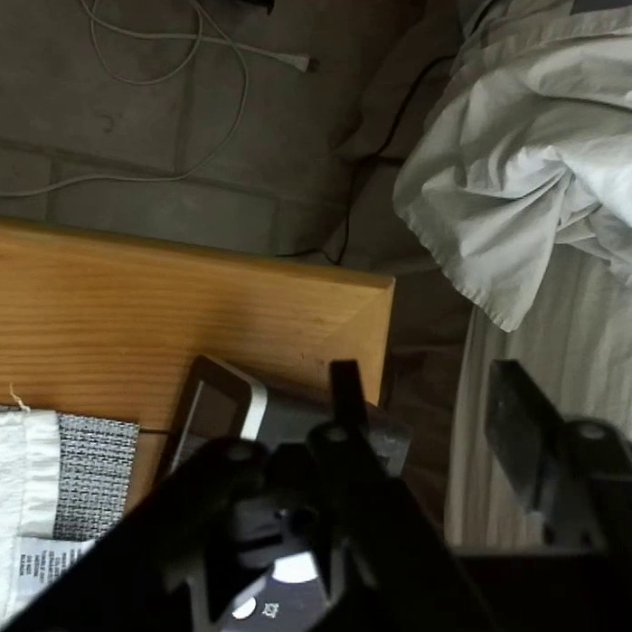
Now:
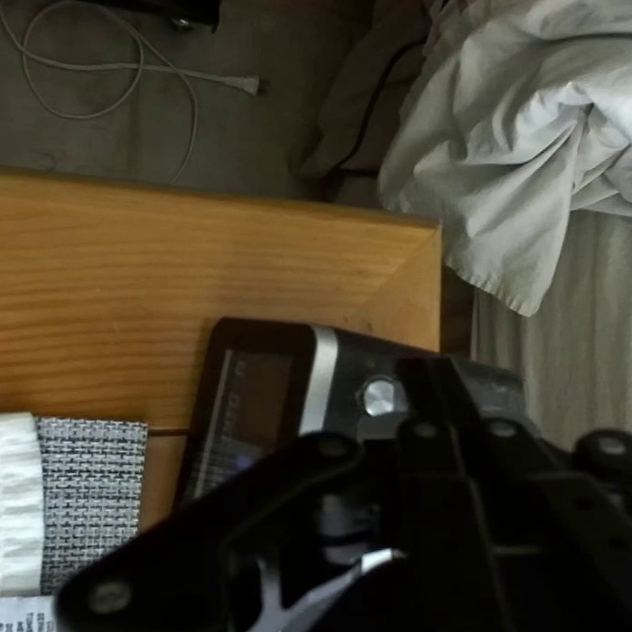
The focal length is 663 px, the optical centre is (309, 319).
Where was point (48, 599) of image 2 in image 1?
[58, 543]
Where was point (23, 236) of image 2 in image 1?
[59, 281]
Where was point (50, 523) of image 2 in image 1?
[63, 489]
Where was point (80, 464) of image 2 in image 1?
[88, 449]
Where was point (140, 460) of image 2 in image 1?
[132, 450]
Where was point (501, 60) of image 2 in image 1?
[504, 104]
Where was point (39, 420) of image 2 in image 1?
[61, 416]
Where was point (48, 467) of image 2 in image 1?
[65, 449]
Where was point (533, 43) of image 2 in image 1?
[533, 96]
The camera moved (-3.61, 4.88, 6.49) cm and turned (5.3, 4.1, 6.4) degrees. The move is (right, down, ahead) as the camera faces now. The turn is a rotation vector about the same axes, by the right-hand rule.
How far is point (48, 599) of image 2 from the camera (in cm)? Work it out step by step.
Match in image 1: (58, 543)
Lens distortion: small
Without the rotation = (58, 543) rotated by (-5.3, -4.1, -6.4) degrees = (23, 653)
Disparity in y = 653 − 599 = 54 px
Pixels from centre = 653 − 319 = 334 px
Depth = (focal length × move down − pixels from centre × move ahead) ÷ disparity = (663 × 4.88 − 334 × 6.49) ÷ 54 = (3235.44 − 2167.66) ÷ 54 = 1067.78 ÷ 54 = 19.8 cm
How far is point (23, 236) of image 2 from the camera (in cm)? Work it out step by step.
Match in image 1: (59, 281)
Lens distortion: small
Without the rotation = (59, 281) rotated by (-5.3, -4.1, -6.4) degrees = (4, 374)
Disparity in y = 374 − 236 = 138 px
Pixels from centre = 374 − 319 = 55 px
Depth = (focal length × move down − pixels from centre × move ahead) ÷ disparity = (663 × 4.88 − 55 × 6.49) ÷ 138 = (3235.44 − 356.95) ÷ 138 = 2878.49 ÷ 138 = 20.9 cm
